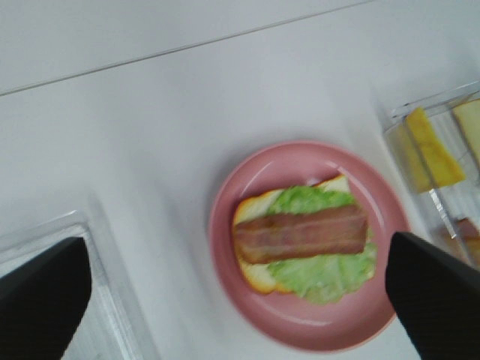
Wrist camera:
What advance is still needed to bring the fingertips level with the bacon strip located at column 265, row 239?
Approximately 0.203 metres.
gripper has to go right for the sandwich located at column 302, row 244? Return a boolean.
True
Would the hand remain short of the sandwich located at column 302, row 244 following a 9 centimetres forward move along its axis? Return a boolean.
True
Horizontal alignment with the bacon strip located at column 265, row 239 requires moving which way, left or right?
Right.
